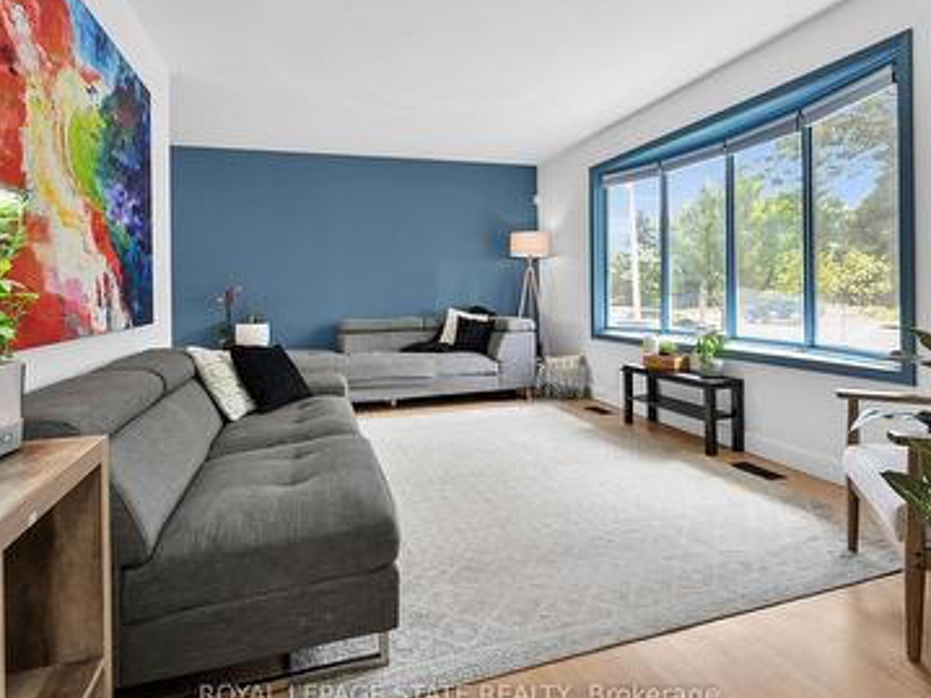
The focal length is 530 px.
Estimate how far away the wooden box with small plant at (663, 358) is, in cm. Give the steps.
Endpoints: (642, 354), (689, 358)
Real span ≈ 34.6 cm
Span in the image = √((689 − 642)² + (358 − 354)²) = 47 px
Distance from the camera = focal length × real span ÷ span in the image = 530 × 34.6 ÷ 47 = 390.2 cm
